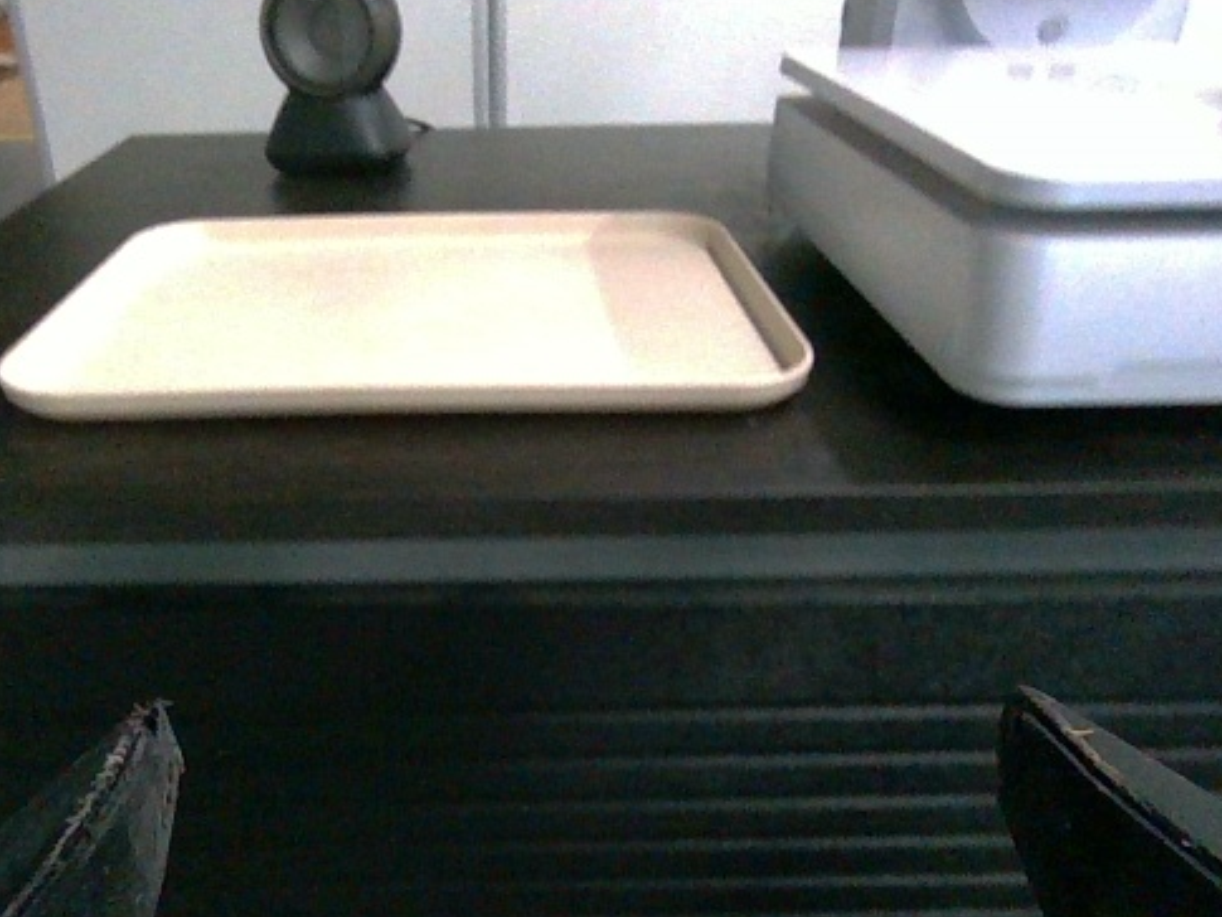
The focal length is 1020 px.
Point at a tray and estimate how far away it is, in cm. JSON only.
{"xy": [555, 308], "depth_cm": 45.8}
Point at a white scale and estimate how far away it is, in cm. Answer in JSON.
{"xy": [1054, 217], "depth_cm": 30.6}
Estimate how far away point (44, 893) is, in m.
0.075
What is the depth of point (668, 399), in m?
0.360
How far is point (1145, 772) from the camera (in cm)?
8.3
